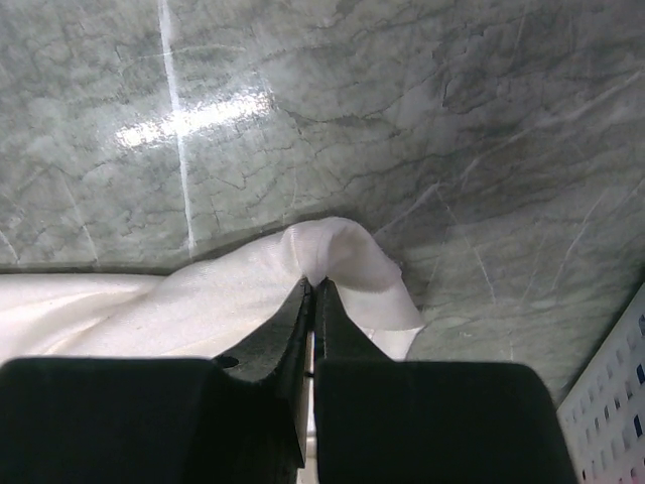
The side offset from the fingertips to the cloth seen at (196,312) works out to 2.0 inches left.
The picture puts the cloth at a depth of 6.6 inches.
